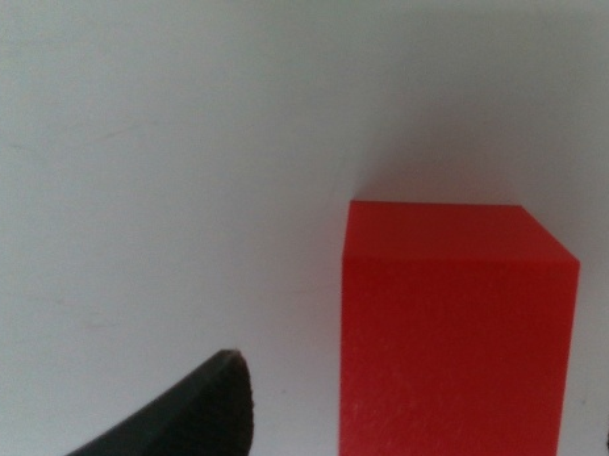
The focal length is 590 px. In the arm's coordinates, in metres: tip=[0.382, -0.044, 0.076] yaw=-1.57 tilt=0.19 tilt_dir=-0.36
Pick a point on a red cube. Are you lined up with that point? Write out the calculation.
Red cube: at (455, 334)
Going straight down, the gripper lands at: (428, 395)
Error right in the picture: about 0.005 m
Error up in the picture: about 0.013 m
Picture right, in the arm's axes = (cos(yaw), sin(yaw)) = (cos(-1.57), sin(-1.57)) = (0.001, -1.000)
Picture up, in the arm's axes = (-sin(yaw), cos(yaw)) = (1.000, 0.001)
Move = error right * picture right + error up * picture up = 0.005 * (0.001, -1.000) + 0.013 * (1.000, 0.001) = (0.013, -0.005) m
Target = tip + move = (0.382, -0.044) + (0.013, -0.005) = (0.395, -0.049) m
Distance to move = sqrt(0.013^2 + (-0.005)^2) = 0.014 m
Lined up (within 0.02 m)? 0.014 < 0.02, so yes
